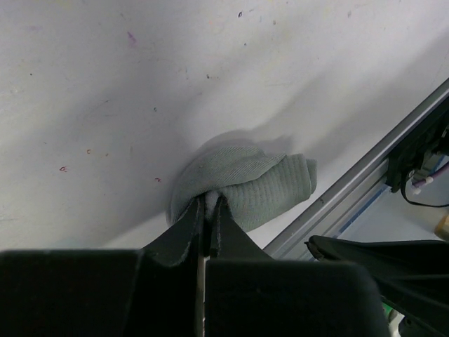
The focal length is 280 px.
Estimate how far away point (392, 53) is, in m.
0.21
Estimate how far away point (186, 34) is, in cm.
11.5
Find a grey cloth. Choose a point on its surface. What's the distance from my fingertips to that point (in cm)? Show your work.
Where the fingertips would meet: at (212, 203), depth ≈ 14.9 cm
Grey cloth: at (262, 185), depth ≈ 15.2 cm
Forward = object depth - fingertip depth = 15.2 - 14.9 = 0.3 cm
Right of the fingertips ≈ 2.8 cm
Down from the fingertips ≈ -0.9 cm
Total distance = √(forward² + right² + down²) = √(0.3² + 2.8² + (-0.9)²) = 3.0 cm
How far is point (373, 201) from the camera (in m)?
0.32
